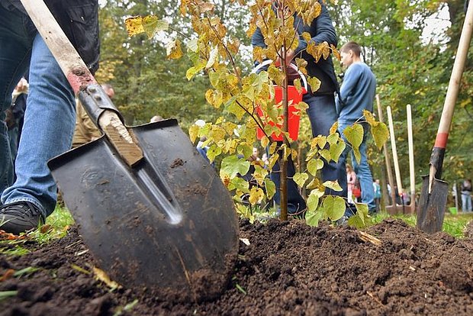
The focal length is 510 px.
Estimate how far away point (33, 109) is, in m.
2.779
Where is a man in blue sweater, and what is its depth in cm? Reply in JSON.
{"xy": [354, 112], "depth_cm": 469.4}
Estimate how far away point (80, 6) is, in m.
2.963
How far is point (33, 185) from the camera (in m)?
2.702
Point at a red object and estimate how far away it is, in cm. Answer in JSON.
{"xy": [291, 111], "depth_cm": 302.2}
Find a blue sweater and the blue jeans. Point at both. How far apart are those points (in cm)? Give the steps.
Blue sweater: at (355, 93), depth ≈ 475.1 cm
Blue jeans: at (330, 169), depth ≈ 358.5 cm
Gap in the image plane ≈ 82.2 cm
Depth gap = 475.1 - 358.5 = 116.6 cm
Total distance = sqrt(gap in the image plane^2 + depth gap^2) = sqrt(82.2^2 + 116.6^2) = 142.7 cm
